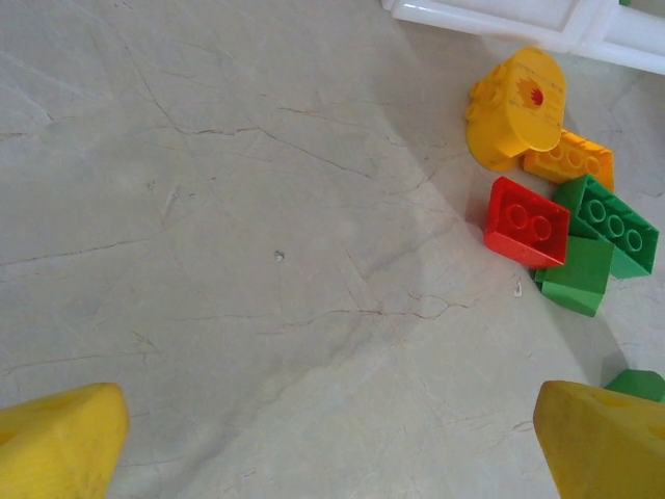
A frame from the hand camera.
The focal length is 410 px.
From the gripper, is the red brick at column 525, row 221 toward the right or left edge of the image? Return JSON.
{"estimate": "right"}
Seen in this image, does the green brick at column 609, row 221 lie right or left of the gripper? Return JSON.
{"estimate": "right"}
